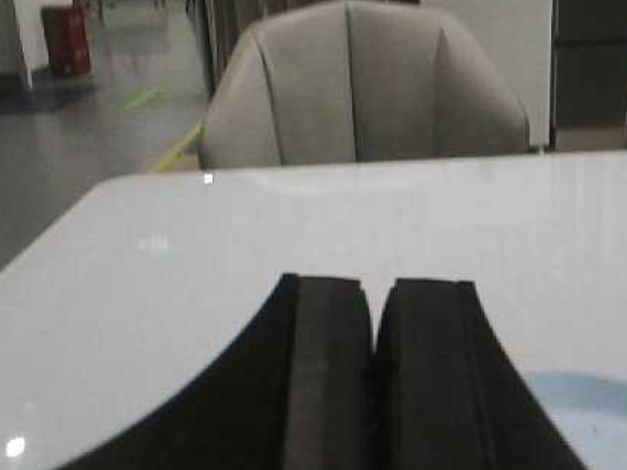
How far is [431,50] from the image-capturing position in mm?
1120

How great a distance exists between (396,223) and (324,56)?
505mm

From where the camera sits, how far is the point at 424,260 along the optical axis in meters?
0.645

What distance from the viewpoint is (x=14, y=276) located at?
0.691 meters

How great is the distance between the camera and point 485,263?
630 mm

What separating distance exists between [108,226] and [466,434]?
29.27 inches

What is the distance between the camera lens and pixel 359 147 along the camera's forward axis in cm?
117.9

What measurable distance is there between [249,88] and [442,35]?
0.308 meters

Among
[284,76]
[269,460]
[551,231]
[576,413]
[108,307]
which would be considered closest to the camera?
[269,460]

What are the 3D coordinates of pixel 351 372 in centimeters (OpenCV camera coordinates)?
(0.5, 1.7, 9.4)

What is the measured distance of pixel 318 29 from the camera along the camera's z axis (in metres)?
1.146

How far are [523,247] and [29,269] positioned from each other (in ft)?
1.447

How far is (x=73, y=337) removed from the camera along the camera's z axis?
579mm

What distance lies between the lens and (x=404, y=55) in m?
1.133

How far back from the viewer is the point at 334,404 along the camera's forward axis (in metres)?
0.088

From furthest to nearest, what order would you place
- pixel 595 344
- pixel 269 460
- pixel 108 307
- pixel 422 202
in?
1. pixel 422 202
2. pixel 108 307
3. pixel 595 344
4. pixel 269 460

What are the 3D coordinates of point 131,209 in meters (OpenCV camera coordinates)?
(-0.197, -0.028, 0.833)

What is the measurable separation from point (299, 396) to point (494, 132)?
1.022 metres

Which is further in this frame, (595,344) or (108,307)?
(108,307)

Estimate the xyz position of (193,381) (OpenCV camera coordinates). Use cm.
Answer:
(-1.4, 1.7, 9.0)

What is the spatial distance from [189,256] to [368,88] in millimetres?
562

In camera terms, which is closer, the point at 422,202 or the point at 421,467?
the point at 421,467

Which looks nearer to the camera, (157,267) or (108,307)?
(108,307)
